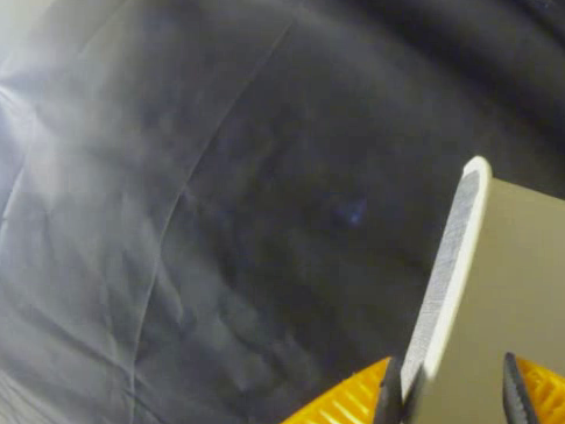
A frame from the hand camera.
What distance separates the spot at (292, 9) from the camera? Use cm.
58.7cm
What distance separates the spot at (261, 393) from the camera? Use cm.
52.0cm
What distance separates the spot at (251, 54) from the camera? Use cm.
58.8cm
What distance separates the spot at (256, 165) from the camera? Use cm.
56.6cm
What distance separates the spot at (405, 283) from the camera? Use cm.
51.3cm
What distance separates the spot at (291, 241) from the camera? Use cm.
54.6cm
